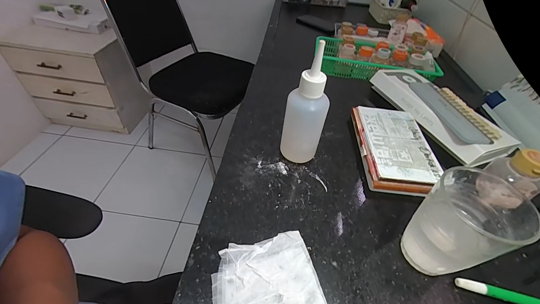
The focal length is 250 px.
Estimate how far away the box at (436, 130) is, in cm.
39.5
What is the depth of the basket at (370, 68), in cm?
63.2
